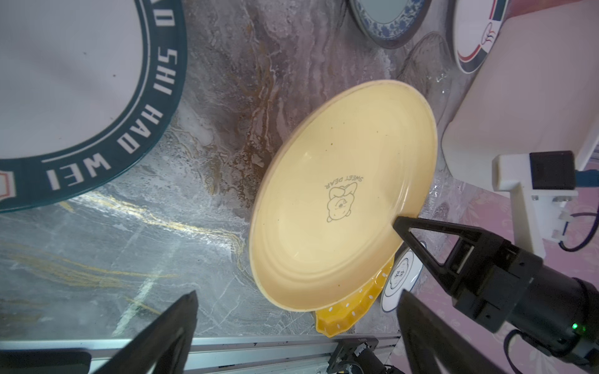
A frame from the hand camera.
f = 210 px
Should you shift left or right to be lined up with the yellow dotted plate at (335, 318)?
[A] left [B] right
[B] right
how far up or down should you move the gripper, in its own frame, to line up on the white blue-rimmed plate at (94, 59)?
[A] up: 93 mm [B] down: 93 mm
[A] up: 93 mm
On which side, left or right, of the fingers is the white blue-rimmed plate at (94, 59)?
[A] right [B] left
[B] left
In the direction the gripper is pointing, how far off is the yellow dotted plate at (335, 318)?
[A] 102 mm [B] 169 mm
[B] 169 mm
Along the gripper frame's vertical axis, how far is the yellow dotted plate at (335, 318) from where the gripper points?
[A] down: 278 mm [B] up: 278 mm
[A] down: 278 mm
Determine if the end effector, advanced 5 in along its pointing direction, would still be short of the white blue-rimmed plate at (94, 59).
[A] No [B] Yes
[A] No
